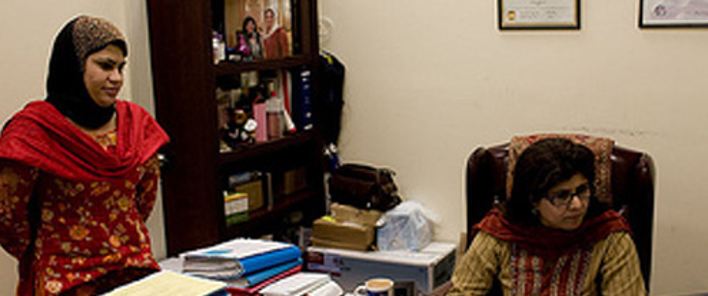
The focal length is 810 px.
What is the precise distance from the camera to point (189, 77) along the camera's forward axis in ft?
11.0

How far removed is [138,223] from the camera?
2.64m

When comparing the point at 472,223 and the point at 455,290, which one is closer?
the point at 455,290

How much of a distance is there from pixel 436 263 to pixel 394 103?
82 cm

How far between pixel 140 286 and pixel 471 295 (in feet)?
2.87

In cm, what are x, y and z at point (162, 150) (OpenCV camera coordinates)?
(-79, 1, 346)

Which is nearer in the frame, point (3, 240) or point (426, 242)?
point (3, 240)

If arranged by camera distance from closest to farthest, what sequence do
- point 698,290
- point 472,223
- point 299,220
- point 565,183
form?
1. point 565,183
2. point 472,223
3. point 698,290
4. point 299,220

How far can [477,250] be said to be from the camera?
2274mm

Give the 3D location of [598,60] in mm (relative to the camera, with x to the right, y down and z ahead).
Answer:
(1030, -369, 3364)

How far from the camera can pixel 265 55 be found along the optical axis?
3.66m

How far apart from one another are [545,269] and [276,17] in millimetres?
1941

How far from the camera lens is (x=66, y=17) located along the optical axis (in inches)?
122

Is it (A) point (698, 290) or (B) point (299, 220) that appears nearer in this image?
(A) point (698, 290)

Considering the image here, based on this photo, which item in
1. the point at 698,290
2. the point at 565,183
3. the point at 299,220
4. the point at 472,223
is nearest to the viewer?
the point at 565,183

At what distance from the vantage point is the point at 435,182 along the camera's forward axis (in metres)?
3.88

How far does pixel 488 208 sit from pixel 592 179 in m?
0.47

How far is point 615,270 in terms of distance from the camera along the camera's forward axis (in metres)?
2.15

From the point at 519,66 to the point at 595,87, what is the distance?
13.9 inches

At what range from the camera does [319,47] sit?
3998 millimetres

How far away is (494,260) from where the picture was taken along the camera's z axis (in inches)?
88.9

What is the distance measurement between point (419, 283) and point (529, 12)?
4.23 ft

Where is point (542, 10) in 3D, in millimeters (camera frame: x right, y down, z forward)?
(809, -589, 3450)
